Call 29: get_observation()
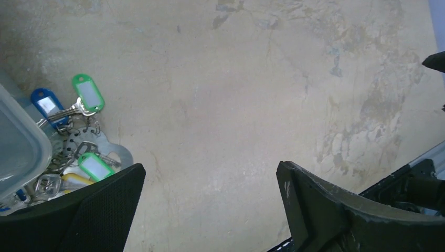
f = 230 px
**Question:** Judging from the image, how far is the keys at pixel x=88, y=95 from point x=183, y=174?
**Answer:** 6in

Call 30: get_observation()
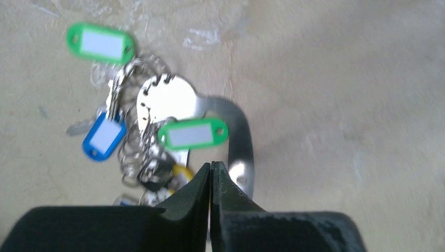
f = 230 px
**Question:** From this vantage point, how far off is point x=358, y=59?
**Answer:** 5in

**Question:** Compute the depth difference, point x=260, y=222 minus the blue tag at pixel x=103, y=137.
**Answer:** -5in

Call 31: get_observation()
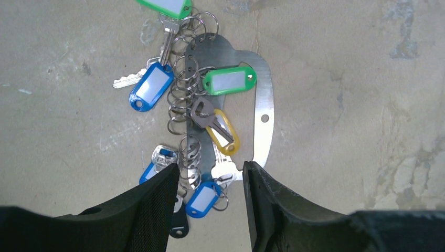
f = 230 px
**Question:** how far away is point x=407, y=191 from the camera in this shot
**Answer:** 10in

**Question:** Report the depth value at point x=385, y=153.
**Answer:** 10in

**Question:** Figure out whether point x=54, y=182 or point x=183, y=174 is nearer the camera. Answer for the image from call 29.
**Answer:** point x=54, y=182

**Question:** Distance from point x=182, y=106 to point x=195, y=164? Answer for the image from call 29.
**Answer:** 3in

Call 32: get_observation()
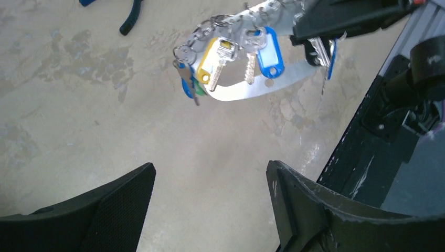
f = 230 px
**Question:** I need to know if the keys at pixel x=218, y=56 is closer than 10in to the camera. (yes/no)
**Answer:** yes

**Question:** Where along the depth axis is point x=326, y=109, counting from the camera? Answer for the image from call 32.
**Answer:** 17in

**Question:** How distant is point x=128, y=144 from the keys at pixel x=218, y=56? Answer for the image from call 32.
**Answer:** 10in

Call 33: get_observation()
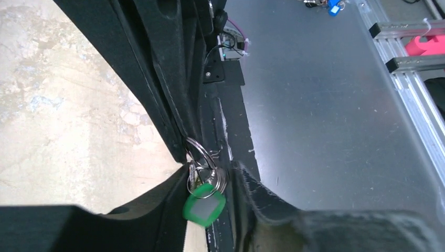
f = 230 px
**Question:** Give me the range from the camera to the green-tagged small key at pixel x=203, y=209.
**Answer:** 5in

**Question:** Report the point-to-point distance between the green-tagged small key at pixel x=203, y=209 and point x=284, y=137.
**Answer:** 14in

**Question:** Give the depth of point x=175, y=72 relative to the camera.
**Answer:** 4in

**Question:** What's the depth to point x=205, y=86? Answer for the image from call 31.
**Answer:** 8in

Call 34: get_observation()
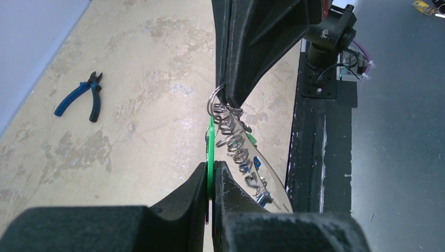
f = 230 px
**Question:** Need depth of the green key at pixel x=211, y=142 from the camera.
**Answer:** 5in

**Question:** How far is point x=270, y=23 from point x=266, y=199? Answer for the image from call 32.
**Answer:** 11in

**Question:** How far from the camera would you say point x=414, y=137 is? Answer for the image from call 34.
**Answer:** 17in

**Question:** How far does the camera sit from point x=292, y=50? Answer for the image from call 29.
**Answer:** 16in

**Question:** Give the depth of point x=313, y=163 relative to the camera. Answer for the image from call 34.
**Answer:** 17in

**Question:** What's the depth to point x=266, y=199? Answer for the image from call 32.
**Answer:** 15in

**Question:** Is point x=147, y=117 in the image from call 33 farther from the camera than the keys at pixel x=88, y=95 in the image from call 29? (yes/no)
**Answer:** yes

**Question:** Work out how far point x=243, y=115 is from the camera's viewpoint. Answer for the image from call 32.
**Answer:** 17in

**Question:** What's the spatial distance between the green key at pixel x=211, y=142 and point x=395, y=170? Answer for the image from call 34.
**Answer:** 16in

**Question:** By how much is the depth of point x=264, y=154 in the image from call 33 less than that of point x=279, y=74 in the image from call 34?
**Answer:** 4in

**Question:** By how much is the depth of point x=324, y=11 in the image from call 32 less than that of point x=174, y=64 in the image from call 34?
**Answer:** 16in

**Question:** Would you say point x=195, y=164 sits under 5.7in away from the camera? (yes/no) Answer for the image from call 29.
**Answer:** no

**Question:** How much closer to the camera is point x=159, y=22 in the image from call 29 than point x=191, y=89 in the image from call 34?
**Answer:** 10in

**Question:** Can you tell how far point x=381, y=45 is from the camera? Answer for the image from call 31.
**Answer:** 9in

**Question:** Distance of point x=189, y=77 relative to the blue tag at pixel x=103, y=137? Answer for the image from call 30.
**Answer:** 3in

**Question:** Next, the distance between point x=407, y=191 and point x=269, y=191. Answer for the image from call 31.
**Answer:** 10in

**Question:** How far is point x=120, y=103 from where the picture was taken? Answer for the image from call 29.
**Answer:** 11in

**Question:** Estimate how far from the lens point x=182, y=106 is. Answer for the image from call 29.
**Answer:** 13in

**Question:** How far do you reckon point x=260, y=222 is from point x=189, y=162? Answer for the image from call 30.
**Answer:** 6in

